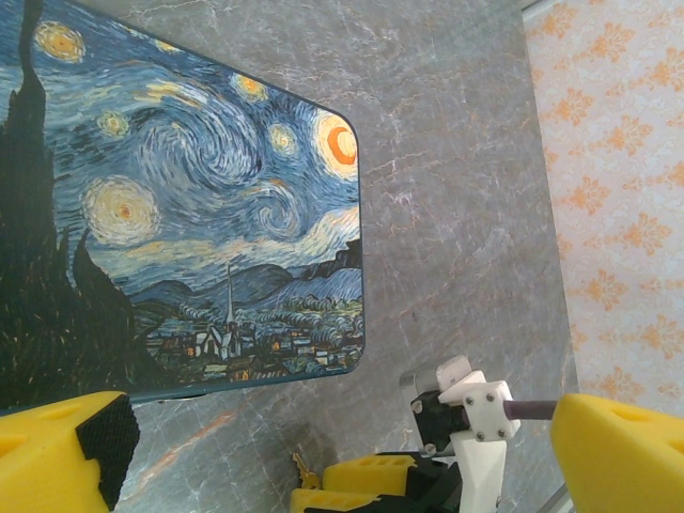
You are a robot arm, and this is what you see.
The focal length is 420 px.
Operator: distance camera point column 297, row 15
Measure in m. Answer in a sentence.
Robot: The distance from the camera to point column 297, row 15 is 0.308 m.
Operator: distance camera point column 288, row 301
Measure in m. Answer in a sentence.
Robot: The distance from the camera to point column 288, row 301 is 0.176 m.
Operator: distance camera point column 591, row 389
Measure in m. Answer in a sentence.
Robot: The distance from the camera to point column 591, row 389 is 0.619 m.
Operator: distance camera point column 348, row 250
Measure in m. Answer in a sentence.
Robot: The distance from the camera to point column 348, row 250 is 0.204 m.
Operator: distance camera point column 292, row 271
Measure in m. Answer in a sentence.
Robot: The distance from the camera to point column 292, row 271 is 0.179 m.
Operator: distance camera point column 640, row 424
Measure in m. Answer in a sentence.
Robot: The distance from the camera to point column 640, row 424 is 0.074 m.
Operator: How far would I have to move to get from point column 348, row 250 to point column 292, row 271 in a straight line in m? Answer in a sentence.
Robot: The distance separating point column 348, row 250 and point column 292, row 271 is roughly 0.036 m.
